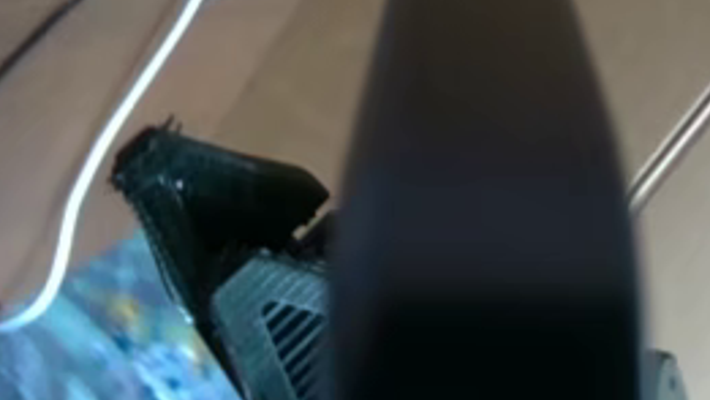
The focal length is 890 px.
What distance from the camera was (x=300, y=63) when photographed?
3.372ft

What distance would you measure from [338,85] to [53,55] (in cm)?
51.5

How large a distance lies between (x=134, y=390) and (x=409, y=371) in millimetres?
1188

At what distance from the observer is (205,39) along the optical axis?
785 mm

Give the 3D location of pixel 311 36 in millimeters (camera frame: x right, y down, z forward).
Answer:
(-45, -184, 1018)

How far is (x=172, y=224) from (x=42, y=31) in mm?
258

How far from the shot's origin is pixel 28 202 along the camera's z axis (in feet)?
2.18

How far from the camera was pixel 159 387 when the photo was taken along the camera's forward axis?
3.831ft

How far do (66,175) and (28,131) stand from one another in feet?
0.41

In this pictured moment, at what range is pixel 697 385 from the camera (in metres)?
1.03

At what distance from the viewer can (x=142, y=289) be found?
3.727 feet

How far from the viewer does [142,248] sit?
3.676ft

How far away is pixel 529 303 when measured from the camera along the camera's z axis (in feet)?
0.14

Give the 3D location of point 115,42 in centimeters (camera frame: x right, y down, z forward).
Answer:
(-15.3, -10.3, 60.7)

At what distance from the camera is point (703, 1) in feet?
3.02

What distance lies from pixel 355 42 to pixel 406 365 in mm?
986

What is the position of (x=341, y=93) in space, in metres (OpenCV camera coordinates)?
(-0.012, -0.121, 1.027)
